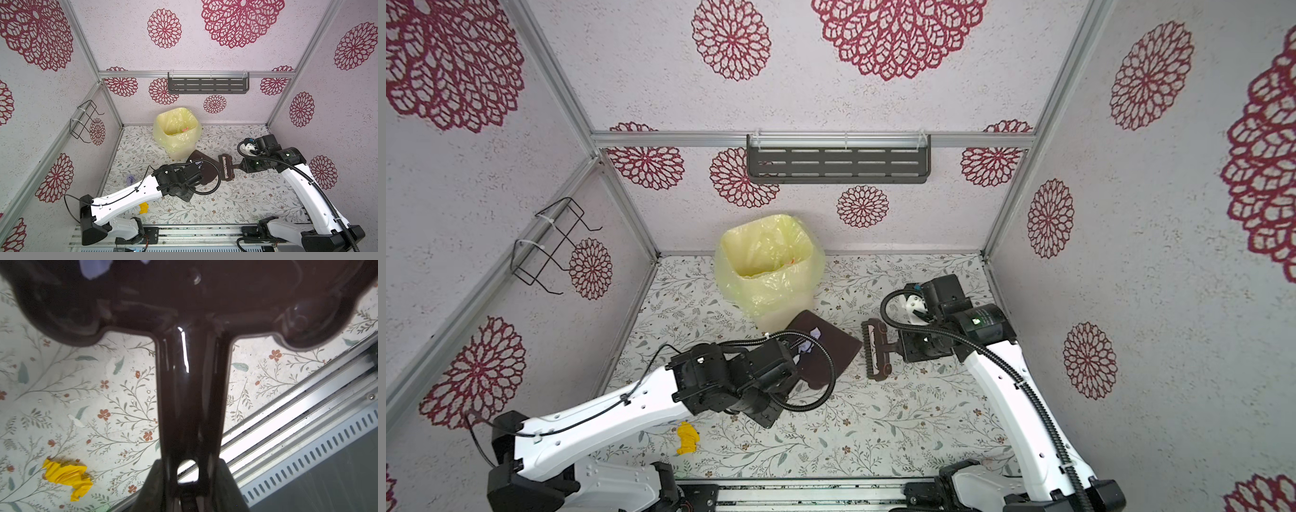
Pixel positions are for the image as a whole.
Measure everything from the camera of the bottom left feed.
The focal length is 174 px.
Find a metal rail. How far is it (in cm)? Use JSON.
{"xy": [305, 419], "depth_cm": 29.1}
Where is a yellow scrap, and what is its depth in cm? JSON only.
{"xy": [67, 474], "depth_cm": 28.1}
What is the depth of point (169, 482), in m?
0.08
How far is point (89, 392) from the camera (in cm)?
27.8
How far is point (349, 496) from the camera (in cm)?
30.7
